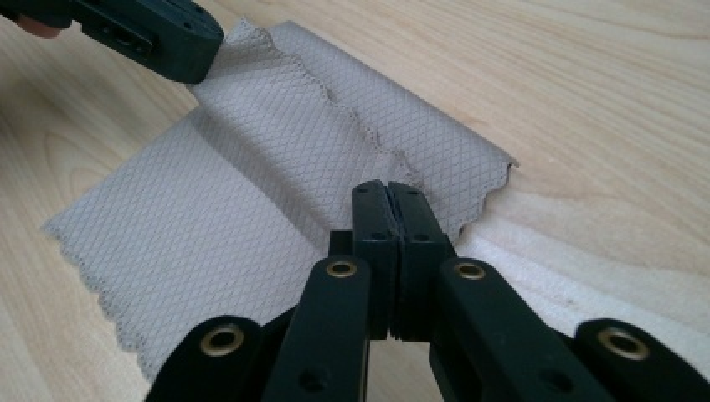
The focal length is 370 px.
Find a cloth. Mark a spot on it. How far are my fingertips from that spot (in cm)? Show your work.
Where the fingertips would meet: at (383, 222), depth ≈ 11.2 cm
Cloth: at (193, 238), depth ≈ 13.7 cm
Forward = object depth − fingertip depth = 13.7 − 11.2 = 2.5 cm
Right of the fingertips ≈ -7.0 cm
Down from the fingertips ≈ 0.8 cm
Straight-line distance = √(forward² + right² + down²) = √(2.5² + (-7.0)² + 0.8²) = 7.5 cm
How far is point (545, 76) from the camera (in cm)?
15.6
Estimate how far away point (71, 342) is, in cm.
12.5
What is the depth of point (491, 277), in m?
0.07
